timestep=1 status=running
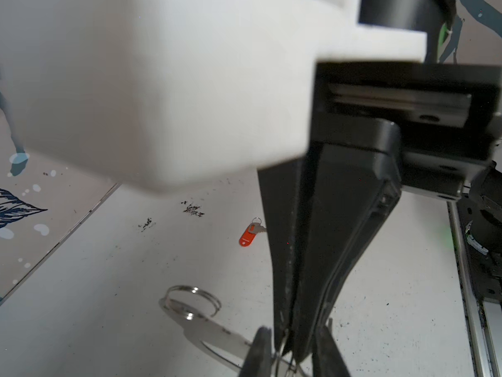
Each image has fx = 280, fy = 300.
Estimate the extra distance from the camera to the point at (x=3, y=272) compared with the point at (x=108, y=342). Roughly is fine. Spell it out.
thirteen centimetres
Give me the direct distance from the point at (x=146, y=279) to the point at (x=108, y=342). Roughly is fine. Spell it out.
nine centimetres
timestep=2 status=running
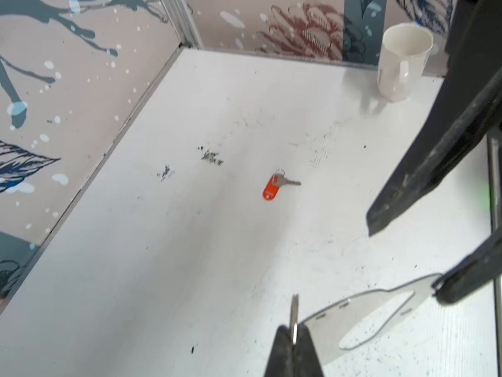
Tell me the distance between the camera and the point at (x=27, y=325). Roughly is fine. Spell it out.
forty-nine centimetres
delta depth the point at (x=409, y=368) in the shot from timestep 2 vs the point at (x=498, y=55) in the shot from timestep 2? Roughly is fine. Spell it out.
twenty-seven centimetres
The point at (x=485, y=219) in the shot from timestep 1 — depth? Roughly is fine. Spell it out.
thirty-seven centimetres
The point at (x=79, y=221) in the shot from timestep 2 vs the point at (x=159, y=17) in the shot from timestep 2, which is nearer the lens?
the point at (x=79, y=221) in the shot from timestep 2
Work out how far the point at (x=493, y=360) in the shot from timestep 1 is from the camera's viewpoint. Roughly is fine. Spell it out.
thirty-two centimetres
